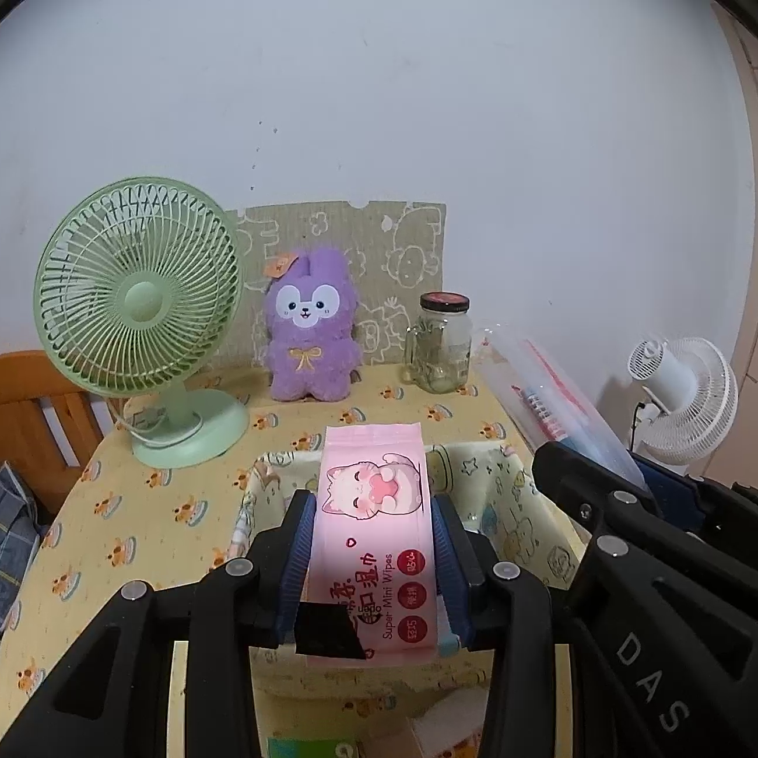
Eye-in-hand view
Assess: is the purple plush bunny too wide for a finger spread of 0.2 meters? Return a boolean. False
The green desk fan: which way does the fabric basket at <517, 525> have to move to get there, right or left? left
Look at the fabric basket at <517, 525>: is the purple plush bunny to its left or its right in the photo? left
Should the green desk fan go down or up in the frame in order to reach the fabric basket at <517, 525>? down
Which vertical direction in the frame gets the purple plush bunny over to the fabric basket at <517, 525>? down
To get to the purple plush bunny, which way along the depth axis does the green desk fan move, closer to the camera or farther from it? farther
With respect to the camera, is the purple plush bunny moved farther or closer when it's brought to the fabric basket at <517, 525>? closer
